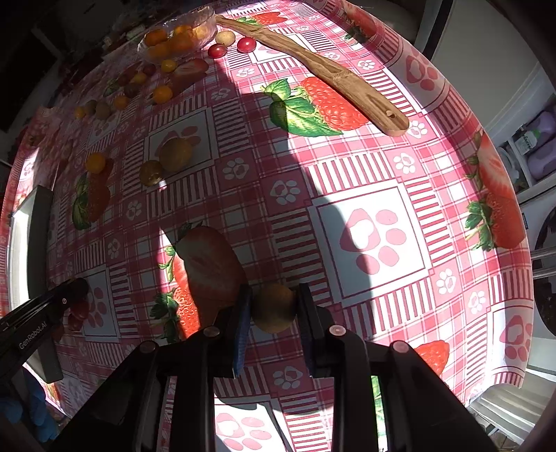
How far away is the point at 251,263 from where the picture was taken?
135mm

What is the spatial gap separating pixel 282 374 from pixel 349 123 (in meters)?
0.190

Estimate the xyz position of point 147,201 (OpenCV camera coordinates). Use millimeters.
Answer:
(-105, -30, 156)

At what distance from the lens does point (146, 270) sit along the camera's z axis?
0.144 metres

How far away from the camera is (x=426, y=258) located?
4.66 inches

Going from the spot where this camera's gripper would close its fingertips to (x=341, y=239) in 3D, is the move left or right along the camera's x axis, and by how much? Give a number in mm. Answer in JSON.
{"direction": "right", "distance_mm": 42}

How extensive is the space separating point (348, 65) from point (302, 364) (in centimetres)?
26.6

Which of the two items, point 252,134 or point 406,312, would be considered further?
point 252,134

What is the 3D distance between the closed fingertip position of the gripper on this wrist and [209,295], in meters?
0.043

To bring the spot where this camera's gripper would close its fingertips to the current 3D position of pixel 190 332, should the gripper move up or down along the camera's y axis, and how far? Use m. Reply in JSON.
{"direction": "down", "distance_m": 0.030}

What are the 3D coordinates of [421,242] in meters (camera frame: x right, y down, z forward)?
(0.102, 0.003, 0.121)

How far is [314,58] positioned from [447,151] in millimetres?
152

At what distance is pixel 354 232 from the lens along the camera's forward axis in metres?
0.130

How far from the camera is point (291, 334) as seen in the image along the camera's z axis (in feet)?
0.405

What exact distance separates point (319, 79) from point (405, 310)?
20.6 centimetres

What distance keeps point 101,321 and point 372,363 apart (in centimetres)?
21.6

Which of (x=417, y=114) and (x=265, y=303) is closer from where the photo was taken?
(x=265, y=303)

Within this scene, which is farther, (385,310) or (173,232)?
(173,232)

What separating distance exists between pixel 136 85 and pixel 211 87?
0.422 ft

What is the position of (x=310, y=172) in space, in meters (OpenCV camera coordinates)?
(0.026, -0.045, 0.141)

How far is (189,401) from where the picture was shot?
42 mm

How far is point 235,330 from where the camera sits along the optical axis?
0.076 meters

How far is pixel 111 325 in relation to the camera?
0.140 meters

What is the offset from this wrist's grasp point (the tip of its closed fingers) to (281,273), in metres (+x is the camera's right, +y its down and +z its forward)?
(0.005, -0.014, 0.002)

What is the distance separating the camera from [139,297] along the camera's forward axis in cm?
14.1
